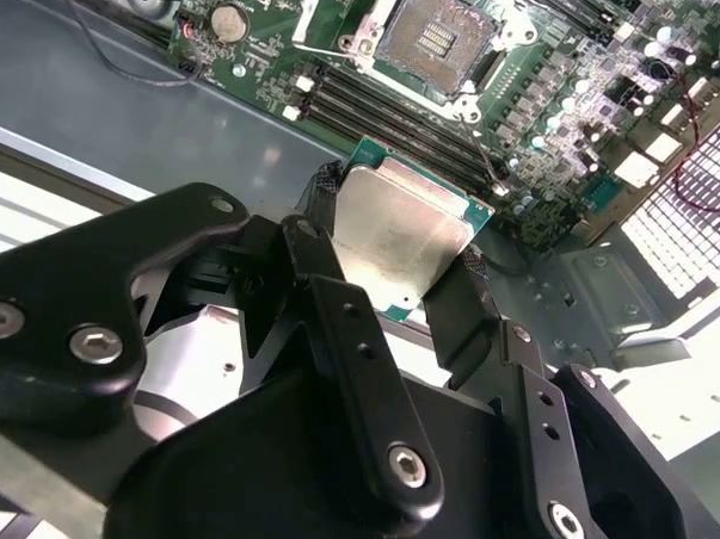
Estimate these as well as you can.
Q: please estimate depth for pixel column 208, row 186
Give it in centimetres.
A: 10.8 cm
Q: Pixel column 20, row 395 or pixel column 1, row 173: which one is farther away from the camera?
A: Pixel column 1, row 173
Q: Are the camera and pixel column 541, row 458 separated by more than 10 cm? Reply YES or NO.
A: NO
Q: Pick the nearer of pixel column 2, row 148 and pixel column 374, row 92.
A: Pixel column 2, row 148
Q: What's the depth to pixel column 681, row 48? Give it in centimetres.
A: 27.7 cm
